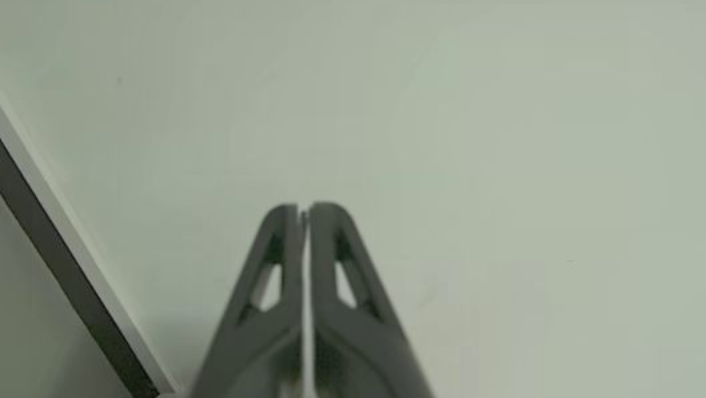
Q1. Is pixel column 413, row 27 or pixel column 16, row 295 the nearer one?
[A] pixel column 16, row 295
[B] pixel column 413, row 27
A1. [B]

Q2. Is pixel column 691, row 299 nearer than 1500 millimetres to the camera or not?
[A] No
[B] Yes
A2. [B]

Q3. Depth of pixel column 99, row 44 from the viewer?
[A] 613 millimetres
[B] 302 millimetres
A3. [A]

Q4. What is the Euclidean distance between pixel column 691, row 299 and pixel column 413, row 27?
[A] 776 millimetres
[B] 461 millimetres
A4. [B]

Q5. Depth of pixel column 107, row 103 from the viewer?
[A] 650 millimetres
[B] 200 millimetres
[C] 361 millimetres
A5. [A]

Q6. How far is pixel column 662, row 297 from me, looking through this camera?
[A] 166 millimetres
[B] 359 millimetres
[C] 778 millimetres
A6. [C]

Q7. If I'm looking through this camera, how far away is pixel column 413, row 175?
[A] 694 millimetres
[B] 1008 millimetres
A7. [A]

